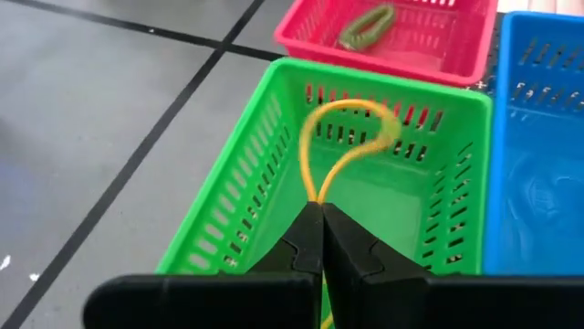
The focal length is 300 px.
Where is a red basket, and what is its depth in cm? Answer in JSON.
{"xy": [411, 41], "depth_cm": 23.9}
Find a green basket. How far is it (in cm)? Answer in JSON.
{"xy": [273, 183], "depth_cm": 17.9}
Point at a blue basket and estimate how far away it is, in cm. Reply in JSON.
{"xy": [539, 137], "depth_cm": 18.0}
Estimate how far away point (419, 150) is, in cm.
17.4
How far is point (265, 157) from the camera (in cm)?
16.6
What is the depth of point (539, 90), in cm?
18.2
